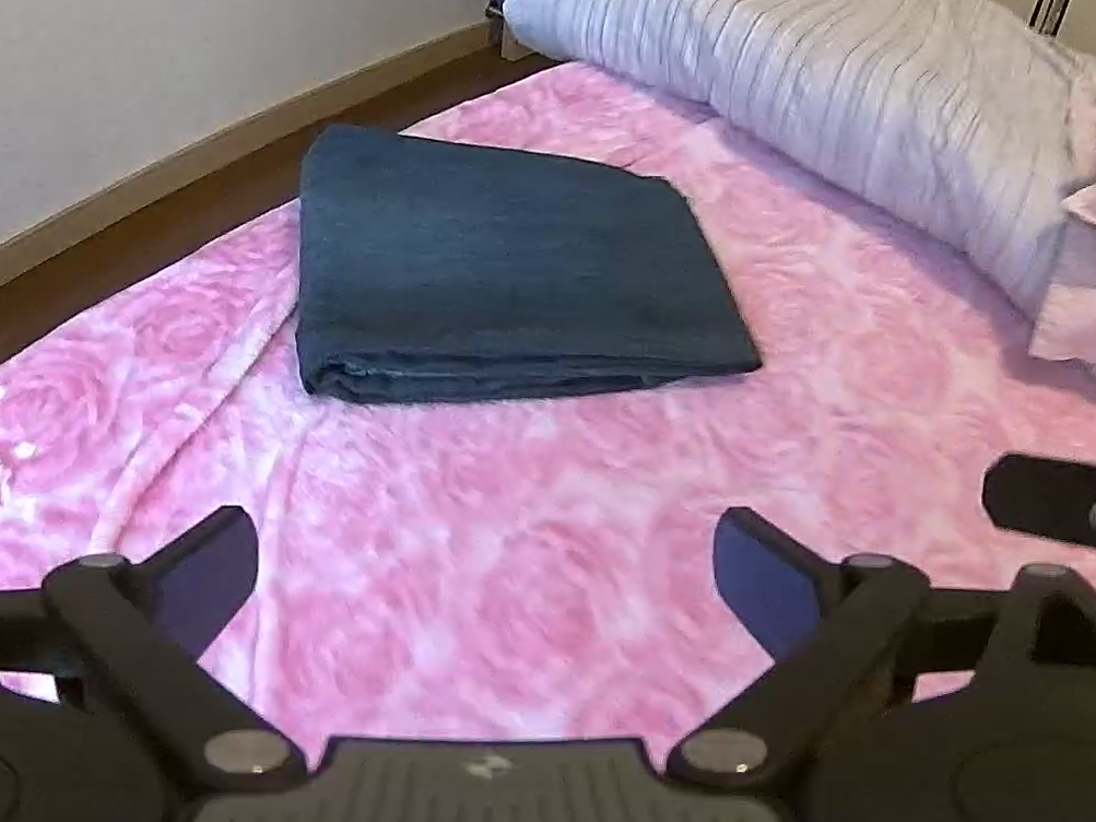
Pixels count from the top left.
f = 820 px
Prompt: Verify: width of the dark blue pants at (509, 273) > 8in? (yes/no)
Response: yes

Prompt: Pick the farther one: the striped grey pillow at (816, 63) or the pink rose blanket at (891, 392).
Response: striped grey pillow

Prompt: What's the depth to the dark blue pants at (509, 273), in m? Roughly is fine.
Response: 0.60

